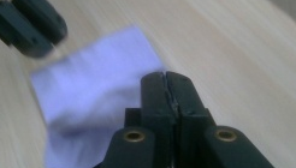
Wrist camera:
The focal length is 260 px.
depth to the cloth at 90,89 (cm): 19.1
sensor-to-point at 233,119 distance (cm): 17.5
the point at 77,45 camera depth (cm): 21.2
nearer the camera, the point at 55,32 or the point at 266,62: point at 55,32
distance the point at 55,32 to the cloth at 90,89 (cm): 5.2
camera-to-point at 75,166 distance (cm): 16.6
farther of the point at 145,122 and the point at 155,66: point at 155,66
distance the point at 145,122 to the point at 155,66 (cm): 12.4
